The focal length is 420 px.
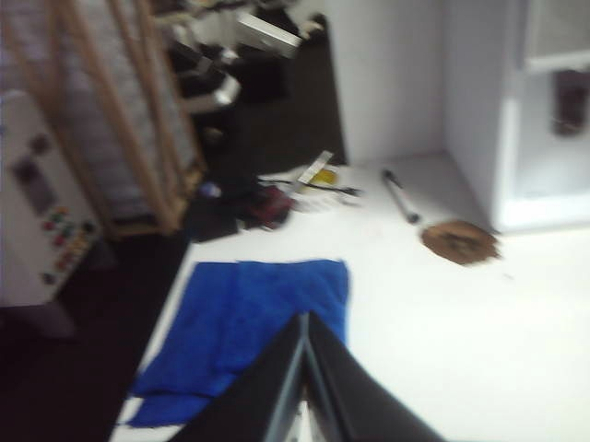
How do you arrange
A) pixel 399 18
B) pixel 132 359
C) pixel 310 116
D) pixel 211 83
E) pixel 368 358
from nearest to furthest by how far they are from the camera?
pixel 368 358
pixel 399 18
pixel 132 359
pixel 211 83
pixel 310 116

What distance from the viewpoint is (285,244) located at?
62.6 centimetres

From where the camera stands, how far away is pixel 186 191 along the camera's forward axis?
2140 mm

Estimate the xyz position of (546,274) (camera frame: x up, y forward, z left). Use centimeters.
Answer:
(-6.1, 49.1, -28.4)

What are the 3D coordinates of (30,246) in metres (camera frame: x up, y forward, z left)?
(-0.075, 1.324, 0.857)

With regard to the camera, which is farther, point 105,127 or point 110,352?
point 105,127

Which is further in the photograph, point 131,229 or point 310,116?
point 310,116

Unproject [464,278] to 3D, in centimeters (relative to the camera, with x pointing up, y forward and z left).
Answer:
(-6.8, 50.8, -19.5)

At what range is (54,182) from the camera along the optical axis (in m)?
1.477

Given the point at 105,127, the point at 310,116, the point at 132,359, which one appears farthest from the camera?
the point at 310,116

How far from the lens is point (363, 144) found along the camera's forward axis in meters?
0.795

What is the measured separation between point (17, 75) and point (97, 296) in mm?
858

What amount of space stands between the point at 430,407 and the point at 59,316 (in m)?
1.380

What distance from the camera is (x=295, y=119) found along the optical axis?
2.916m

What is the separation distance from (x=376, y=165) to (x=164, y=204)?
1.347 meters

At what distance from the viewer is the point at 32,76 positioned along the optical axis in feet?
5.003

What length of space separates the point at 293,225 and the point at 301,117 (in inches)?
93.18

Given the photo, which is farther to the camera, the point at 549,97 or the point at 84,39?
the point at 84,39

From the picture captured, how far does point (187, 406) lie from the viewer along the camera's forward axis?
41.6cm

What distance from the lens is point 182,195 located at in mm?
2119

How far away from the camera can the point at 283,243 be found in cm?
62.9

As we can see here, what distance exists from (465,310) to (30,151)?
1.433 m

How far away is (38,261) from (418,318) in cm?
130.9
